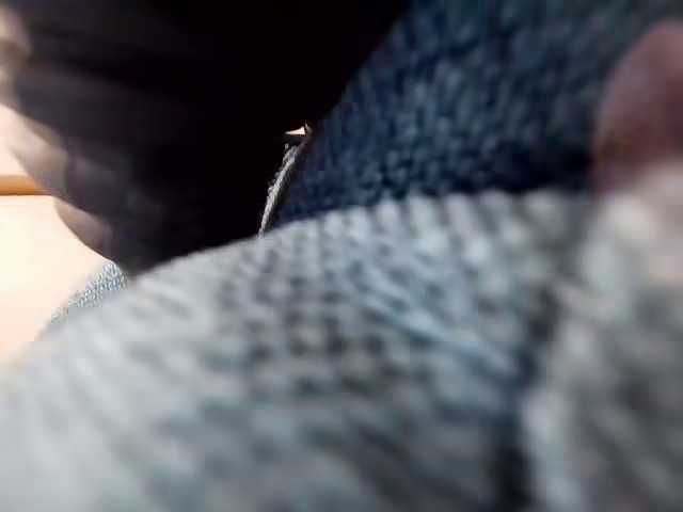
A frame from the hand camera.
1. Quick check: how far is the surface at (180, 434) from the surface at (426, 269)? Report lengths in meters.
That's roughly 0.063 meters.
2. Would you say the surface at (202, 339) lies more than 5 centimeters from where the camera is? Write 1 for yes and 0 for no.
1
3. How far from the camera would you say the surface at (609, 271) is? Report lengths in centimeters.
4.1 centimeters, roughly.
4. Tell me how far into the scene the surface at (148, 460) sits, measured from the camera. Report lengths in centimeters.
The surface at (148, 460) sits about 6.7 centimeters away.
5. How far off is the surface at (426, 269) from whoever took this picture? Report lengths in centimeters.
It's about 5.3 centimeters away.
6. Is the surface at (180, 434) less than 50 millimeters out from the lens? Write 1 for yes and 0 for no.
0
